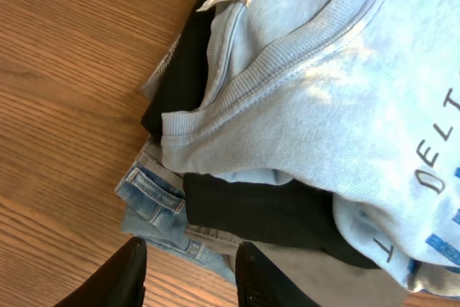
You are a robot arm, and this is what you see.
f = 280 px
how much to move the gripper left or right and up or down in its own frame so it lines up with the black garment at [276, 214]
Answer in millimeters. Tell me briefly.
Move 52 millimeters right and 36 millimeters down.

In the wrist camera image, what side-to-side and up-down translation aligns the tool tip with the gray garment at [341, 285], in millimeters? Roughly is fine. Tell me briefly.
114 millimeters right and 110 millimeters down, then it's aligned.

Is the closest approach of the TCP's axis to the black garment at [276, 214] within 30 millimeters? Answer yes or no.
No

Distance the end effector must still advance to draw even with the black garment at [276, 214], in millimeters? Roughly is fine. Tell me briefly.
It's 65 millimeters.

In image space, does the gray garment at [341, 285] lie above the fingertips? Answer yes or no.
No.

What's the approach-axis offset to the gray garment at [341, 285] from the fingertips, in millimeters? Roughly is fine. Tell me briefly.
74 millimeters from the fingertips.

